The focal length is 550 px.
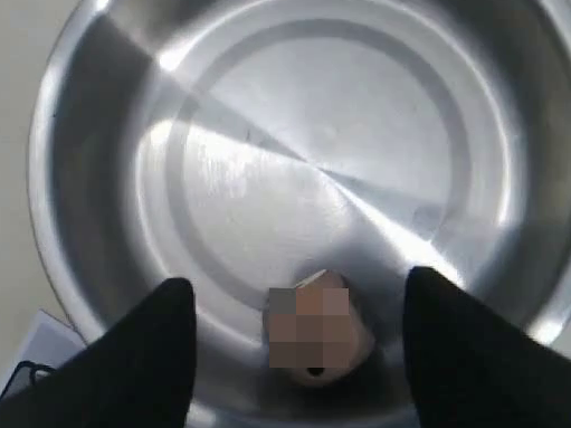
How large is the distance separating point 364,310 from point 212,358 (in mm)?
57

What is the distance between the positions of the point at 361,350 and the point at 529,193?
0.078 meters

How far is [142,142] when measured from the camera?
213 mm

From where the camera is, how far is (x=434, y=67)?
0.671ft

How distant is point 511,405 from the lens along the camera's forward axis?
2.73 inches

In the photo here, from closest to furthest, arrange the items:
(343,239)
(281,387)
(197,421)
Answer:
(197,421) < (281,387) < (343,239)

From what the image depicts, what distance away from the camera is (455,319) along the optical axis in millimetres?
93

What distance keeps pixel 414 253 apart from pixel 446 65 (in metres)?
0.070

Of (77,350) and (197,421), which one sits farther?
(77,350)

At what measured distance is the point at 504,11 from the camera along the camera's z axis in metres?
0.175

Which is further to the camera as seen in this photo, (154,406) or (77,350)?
(77,350)

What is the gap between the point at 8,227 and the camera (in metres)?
0.224

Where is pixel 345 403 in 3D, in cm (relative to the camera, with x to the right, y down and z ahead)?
(1.9, 5.9, 17.5)

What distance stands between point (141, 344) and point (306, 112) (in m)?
0.141

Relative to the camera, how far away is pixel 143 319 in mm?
96

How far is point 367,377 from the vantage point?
0.190 meters

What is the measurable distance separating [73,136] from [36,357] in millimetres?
92

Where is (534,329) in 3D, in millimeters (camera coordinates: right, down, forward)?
(70, 32, 159)

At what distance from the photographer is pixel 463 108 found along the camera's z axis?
0.202 meters

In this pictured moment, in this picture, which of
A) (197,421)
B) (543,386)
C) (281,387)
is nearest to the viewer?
(543,386)

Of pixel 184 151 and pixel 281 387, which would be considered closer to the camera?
pixel 281 387

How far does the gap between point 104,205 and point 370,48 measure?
0.116 metres

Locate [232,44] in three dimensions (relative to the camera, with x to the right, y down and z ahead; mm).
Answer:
(-21, -67, 214)
